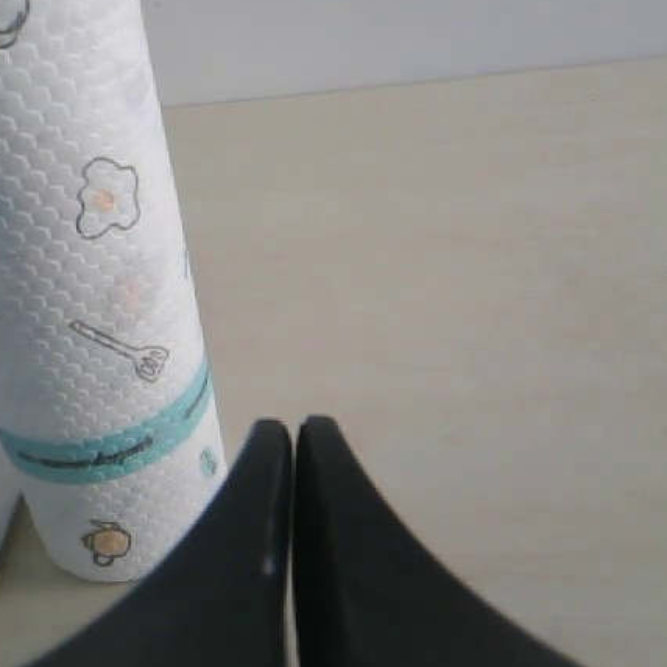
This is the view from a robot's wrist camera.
What planar move lines the claw up with the paper towel roll seen at (69, 208), no forward motion?
left by 6.1 cm, up by 1.4 cm
Forward distance along the tool axis, fingertips to the paper towel roll seen at (69, 208)?
approximately 10.3 cm
